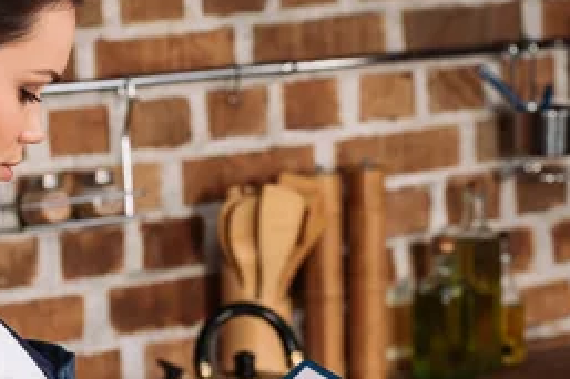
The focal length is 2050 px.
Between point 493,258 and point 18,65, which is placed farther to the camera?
point 493,258

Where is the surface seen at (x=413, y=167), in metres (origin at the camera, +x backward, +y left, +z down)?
(-3.53, -0.22, -0.04)

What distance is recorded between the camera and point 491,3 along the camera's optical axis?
3.59m

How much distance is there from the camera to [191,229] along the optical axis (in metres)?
3.32

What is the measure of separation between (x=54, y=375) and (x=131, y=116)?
1531 millimetres

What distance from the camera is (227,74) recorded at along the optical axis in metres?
3.29

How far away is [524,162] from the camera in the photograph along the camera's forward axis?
3.62m

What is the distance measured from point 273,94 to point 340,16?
183 mm

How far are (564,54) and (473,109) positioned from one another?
22cm

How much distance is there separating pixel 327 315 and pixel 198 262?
8.9 inches

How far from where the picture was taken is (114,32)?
10.6 ft

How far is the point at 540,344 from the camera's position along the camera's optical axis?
3.69m

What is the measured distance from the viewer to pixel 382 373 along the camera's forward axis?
11.1 ft

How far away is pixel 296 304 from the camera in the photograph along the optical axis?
3.39 meters

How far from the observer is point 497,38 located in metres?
3.60

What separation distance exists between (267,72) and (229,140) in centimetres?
13

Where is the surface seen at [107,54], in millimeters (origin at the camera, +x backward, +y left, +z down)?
(-3217, 278, -212)

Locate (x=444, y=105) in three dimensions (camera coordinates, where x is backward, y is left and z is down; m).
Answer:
(-3.56, -0.28, -0.15)

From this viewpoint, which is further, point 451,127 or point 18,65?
point 451,127

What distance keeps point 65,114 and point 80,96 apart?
0.04m
